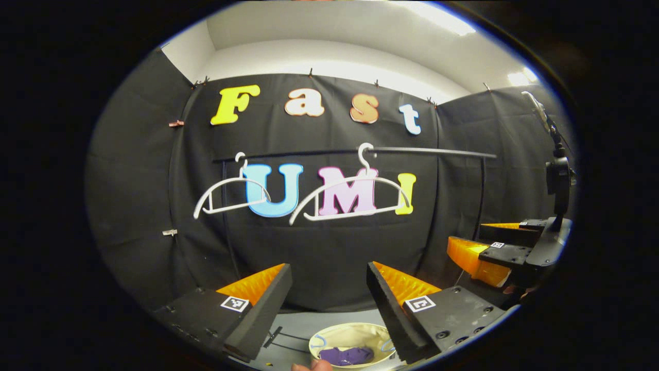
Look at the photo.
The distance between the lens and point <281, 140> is 0.840 meters.
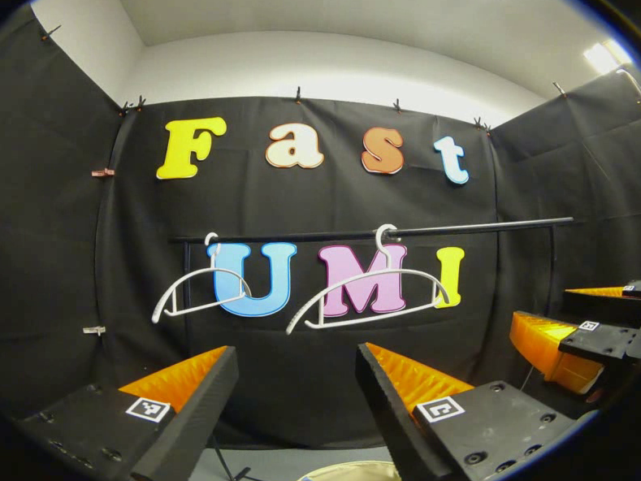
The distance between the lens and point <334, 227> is 0.991 meters.
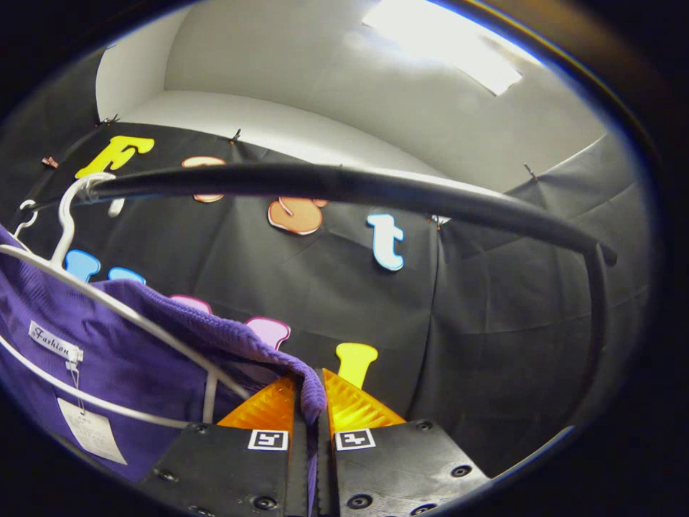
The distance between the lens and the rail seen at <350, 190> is 0.086 meters.
